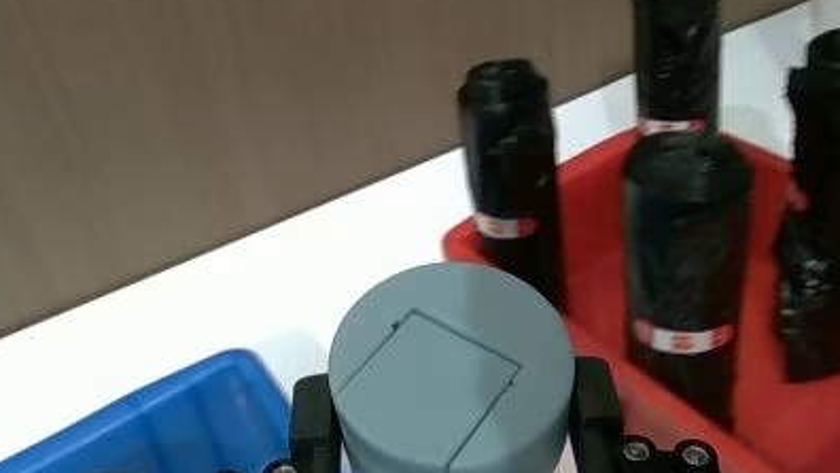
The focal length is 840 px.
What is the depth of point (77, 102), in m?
0.480
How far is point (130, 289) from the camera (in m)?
0.537
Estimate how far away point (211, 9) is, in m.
0.499
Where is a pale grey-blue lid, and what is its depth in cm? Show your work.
Pixel: (450, 359)
Endpoints: (334, 392), (569, 392)
Size in pixels = 569 − 334 = 235 px
Actual size ≈ 4.8 cm
Distance from the camera = focal length × actual size ÷ size in pixels = 840 × 4.8 ÷ 235 = 17.2 cm
